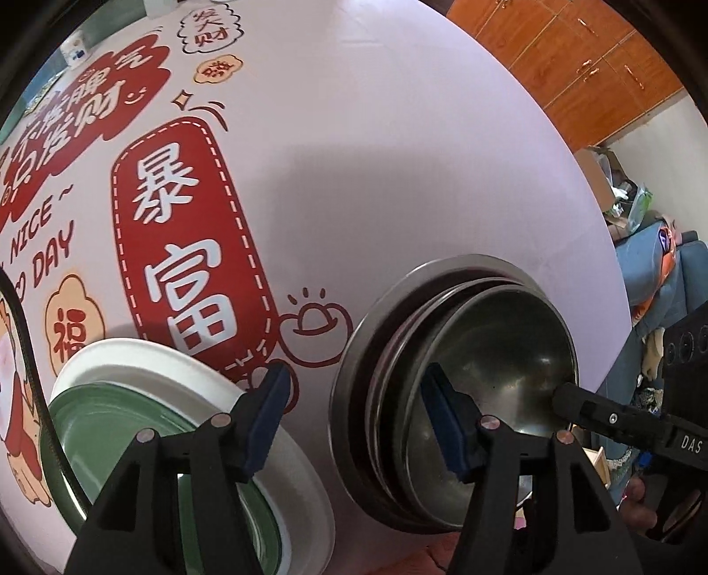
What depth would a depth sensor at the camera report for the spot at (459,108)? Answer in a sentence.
The z-distance from the camera to the spot at (459,108) is 0.210 meters.

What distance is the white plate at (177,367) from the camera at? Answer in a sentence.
From the viewpoint of this photo, the white plate at (177,367) is 0.119 meters away.

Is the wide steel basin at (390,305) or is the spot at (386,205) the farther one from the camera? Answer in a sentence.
Of the wide steel basin at (390,305) and the spot at (386,205), the more remote from the camera is the spot at (386,205).

